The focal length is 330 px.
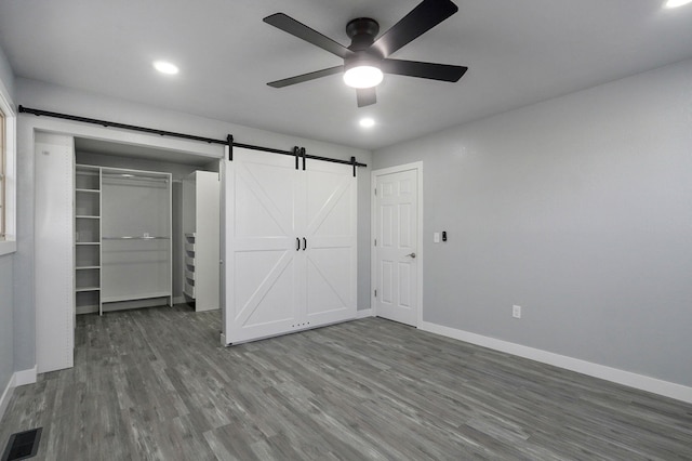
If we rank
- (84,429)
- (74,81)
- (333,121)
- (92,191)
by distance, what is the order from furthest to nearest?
(92,191) > (333,121) > (74,81) > (84,429)

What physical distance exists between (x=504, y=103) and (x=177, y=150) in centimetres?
351

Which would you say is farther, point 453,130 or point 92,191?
point 92,191

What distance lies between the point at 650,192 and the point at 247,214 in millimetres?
3951

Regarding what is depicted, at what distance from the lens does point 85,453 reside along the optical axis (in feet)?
6.49

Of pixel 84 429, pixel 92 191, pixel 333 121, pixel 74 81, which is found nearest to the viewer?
pixel 84 429

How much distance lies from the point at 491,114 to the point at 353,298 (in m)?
3.08

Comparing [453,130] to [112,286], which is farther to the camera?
[112,286]

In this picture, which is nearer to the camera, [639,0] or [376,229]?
[639,0]

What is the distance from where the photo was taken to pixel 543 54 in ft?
8.11

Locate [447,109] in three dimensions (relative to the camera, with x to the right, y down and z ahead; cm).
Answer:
(109, -130, 358)

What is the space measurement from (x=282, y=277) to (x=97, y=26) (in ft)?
9.95

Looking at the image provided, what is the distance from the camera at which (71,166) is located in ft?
10.5

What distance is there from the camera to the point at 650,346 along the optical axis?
2742mm

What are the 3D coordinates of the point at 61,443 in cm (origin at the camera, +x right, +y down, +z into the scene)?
(-178, 133, 209)

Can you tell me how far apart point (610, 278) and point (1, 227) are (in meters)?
5.15

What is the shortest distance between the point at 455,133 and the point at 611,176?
1.72 meters

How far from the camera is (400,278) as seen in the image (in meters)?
4.89

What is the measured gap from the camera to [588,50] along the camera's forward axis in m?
2.41

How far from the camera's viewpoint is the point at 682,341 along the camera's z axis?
102 inches

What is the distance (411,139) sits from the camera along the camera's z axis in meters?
4.68

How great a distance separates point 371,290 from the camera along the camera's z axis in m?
5.31

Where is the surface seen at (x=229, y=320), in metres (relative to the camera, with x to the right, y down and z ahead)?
(-1.36, 1.06, 3.89)
